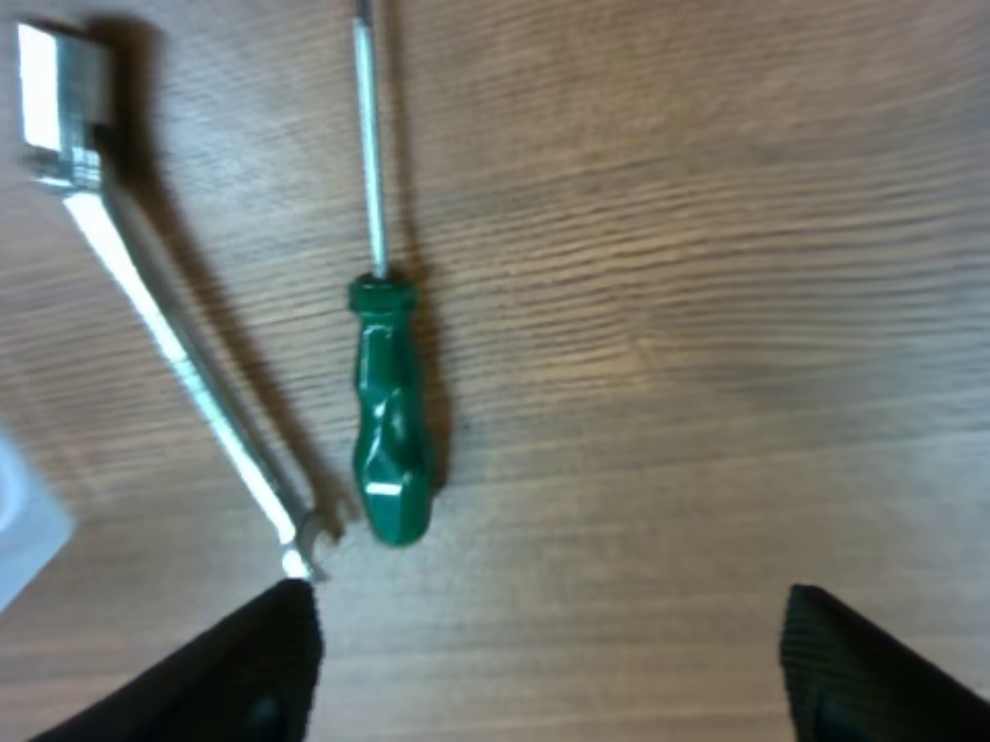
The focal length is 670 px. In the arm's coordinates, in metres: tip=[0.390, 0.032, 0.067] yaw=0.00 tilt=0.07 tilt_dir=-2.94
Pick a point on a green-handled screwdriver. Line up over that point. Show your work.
Green-handled screwdriver: pixel (394, 446)
Where the gripper would land: (573, 370)
Offset right in the image ~ -0.042 m
Offset up in the image ~ -0.015 m
Image right, in the arm's axes = (cos(yaw), sin(yaw)) = (cos(0.00), sin(0.00)) = (1.000, 0.000)
Image up, in the arm's axes = (-sin(yaw), cos(yaw)) = (0.000, 1.000)
Move = offset right * image right + offset up * image up = -0.042 * (1.000, 0.000) + (-0.015) * (0.000, 1.000) = (-0.042, -0.015) m
New position = tip + move = (0.390, 0.032) + (-0.042, -0.015) = (0.348, 0.017) m
Distance to move = sqrt((-0.042)**2 + (-0.015)**2) = 0.045 m
Lined up before the move (within 0.02 m)? 0.045 >= 0.02, so no
